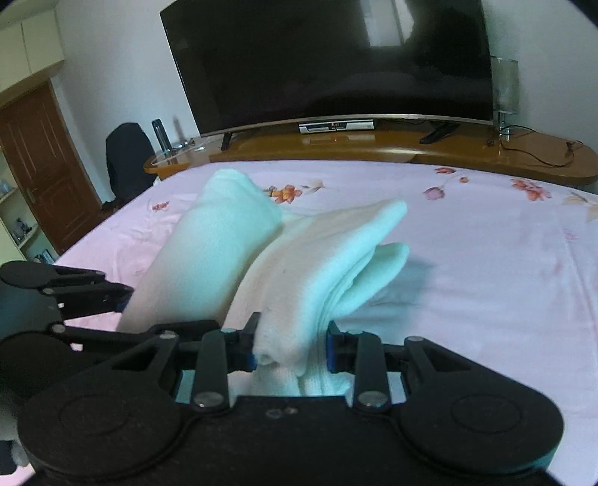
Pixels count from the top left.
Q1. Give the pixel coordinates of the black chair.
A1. (127,161)

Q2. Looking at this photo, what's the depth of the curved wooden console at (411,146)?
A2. 67.8 cm

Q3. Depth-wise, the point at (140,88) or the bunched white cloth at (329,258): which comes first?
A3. the bunched white cloth at (329,258)

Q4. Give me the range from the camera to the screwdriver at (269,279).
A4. no screwdriver visible

